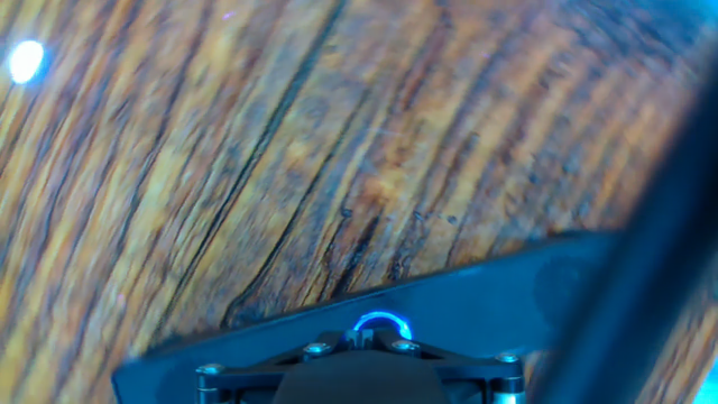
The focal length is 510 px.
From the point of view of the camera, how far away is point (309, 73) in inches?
13.08

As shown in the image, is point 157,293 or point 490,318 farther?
point 157,293

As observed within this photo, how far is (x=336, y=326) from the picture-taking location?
0.296 m

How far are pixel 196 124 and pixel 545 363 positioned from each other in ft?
0.957

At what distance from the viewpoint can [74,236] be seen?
0.341 meters

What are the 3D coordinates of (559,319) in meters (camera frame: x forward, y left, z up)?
(0.301, -0.116, -0.065)

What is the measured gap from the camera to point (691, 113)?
1.129 ft

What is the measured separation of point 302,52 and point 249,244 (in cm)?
13.2

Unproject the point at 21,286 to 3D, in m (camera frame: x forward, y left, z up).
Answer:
(0.343, 0.231, -0.052)

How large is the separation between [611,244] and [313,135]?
0.645ft

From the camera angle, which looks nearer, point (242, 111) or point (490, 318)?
point (490, 318)

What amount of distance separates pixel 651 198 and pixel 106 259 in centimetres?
37.4

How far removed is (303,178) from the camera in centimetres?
34.1

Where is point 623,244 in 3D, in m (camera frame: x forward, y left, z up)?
(0.304, -0.155, -0.021)

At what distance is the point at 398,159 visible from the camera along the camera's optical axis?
34.1 centimetres

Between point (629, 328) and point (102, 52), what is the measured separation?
403 millimetres

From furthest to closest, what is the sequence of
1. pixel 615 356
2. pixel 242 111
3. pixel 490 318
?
1. pixel 615 356
2. pixel 242 111
3. pixel 490 318

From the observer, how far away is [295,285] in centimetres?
35.0

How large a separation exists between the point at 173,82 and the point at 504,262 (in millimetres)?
238

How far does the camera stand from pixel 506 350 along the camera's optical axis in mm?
302

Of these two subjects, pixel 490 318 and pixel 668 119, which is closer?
pixel 490 318

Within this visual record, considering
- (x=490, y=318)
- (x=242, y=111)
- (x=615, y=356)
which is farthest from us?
(x=615, y=356)

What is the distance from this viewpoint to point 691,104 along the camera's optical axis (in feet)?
1.126
